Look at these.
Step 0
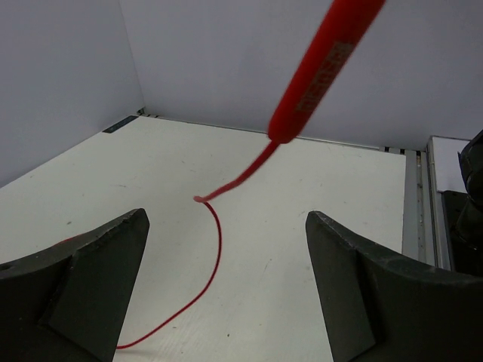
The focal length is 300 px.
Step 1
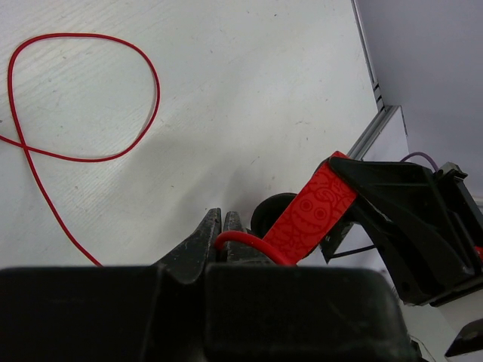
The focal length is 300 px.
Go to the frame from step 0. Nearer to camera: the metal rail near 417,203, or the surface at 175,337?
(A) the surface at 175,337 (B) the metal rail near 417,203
(A) the surface at 175,337
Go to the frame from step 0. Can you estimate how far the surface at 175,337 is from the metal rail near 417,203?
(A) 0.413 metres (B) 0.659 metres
(A) 0.413 metres
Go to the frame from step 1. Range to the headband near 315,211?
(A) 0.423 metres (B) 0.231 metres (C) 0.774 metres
(B) 0.231 metres
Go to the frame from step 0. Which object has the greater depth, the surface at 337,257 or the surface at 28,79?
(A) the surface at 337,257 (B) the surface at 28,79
(B) the surface at 28,79
